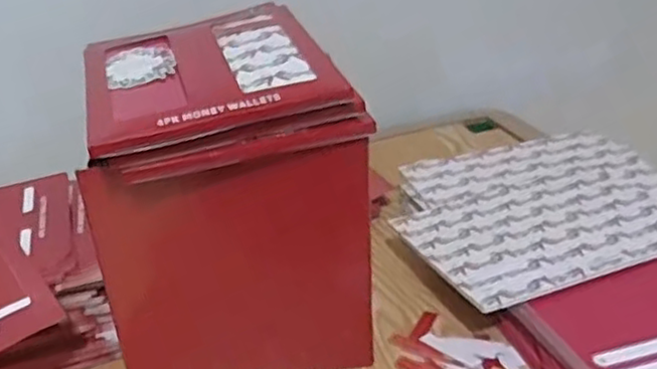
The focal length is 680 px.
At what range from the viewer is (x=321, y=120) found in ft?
1.625

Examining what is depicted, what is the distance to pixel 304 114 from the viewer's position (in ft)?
1.595

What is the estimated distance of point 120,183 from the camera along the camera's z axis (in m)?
0.511

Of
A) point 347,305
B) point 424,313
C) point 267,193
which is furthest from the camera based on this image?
point 424,313

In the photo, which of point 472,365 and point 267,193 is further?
point 472,365

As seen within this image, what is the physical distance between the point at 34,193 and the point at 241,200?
0.290m

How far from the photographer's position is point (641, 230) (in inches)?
26.89

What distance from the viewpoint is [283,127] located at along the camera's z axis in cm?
48.9

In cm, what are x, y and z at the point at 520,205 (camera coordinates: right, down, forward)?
(19.2, 2.0, 74.6)

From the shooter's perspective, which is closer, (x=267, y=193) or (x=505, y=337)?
(x=267, y=193)

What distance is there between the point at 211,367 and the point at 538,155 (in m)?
0.460

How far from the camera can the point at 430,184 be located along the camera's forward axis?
0.794m

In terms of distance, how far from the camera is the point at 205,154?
1.595 ft

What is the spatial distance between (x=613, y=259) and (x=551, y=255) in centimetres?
4.8

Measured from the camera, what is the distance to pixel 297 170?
1.750 ft

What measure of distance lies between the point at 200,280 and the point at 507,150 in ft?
1.414

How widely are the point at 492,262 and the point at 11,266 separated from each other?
1.455 ft

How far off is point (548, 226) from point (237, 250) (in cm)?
31.0

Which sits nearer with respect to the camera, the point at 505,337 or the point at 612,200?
the point at 505,337

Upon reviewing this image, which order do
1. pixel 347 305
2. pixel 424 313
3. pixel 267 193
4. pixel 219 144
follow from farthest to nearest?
pixel 424 313
pixel 347 305
pixel 267 193
pixel 219 144

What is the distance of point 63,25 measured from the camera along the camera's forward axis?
1.382 metres

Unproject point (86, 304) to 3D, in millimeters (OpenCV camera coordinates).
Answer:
(-227, 113, 616)

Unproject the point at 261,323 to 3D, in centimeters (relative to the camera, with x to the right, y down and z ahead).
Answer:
(-6.3, 12.5, 62.1)
